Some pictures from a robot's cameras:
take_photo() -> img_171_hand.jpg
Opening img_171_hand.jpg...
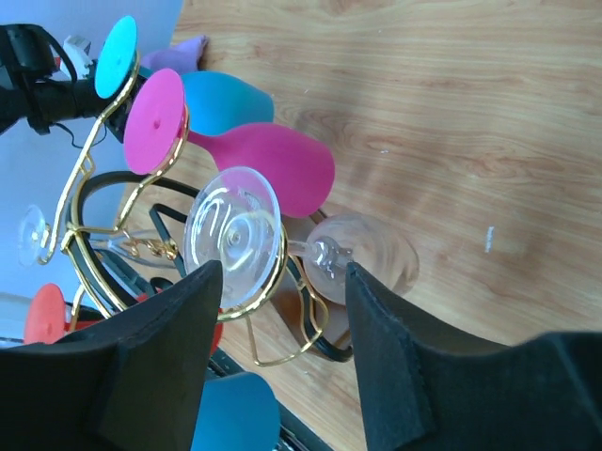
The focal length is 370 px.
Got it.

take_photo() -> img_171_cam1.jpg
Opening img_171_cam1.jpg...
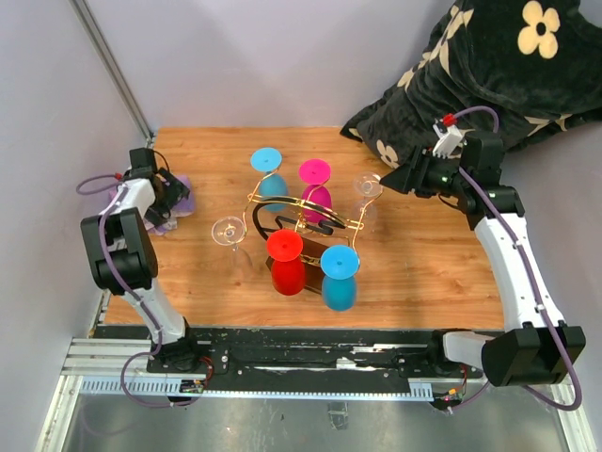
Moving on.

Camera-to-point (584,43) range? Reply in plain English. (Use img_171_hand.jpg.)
Looking through the camera, point (584,43) is about 335 millimetres away.
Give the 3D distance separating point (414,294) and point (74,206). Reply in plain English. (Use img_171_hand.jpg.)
Measured point to point, point (414,294) and point (74,206) are 334 millimetres apart.
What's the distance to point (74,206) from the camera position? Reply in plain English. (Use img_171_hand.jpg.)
As far as I can tell, point (74,206) is 280 millimetres from the camera.
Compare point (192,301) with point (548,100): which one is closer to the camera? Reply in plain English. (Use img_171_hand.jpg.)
Between point (548,100) and point (192,301), the nearer to the camera turns out to be point (192,301).
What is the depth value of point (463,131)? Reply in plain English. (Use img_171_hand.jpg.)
The distance from the camera to point (463,131) is 389 millimetres.
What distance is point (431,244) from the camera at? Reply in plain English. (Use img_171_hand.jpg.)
The distance between the lens and point (431,244) is 394 millimetres.
